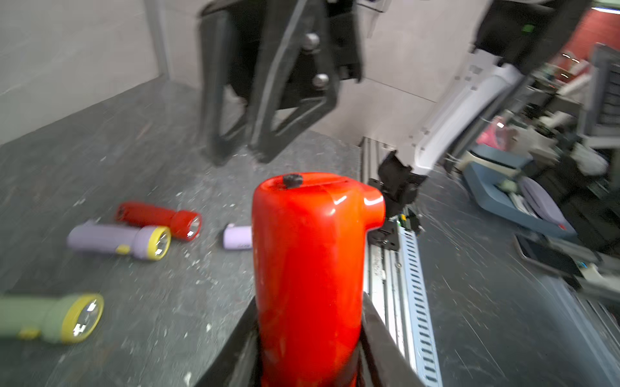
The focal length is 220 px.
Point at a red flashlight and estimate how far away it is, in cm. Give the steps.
Location: (140, 214)
Endpoints: (119, 207), (199, 228)
Apparent size = √((199 - 119)² + (228 - 207)²) = 83 px
Real size ≈ 13.1 cm
Depth = focal length × real size / apparent size = 220 × 13.1 / 83 = 34.7 cm
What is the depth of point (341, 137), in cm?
78.9
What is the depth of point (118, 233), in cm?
32.4
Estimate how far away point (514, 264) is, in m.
0.52
